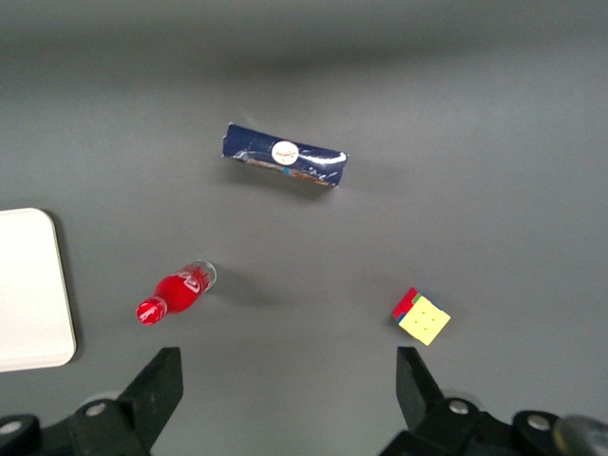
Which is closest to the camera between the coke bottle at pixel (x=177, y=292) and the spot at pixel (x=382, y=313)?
The coke bottle at pixel (x=177, y=292)

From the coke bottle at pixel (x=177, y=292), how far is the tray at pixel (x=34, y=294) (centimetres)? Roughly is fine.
32 cm

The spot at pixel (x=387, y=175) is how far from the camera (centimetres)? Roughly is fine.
58 cm

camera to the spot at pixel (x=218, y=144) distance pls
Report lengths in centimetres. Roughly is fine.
58 cm

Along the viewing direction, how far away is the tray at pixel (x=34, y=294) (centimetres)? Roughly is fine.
61 cm

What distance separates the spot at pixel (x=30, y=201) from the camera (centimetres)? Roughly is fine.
59 cm

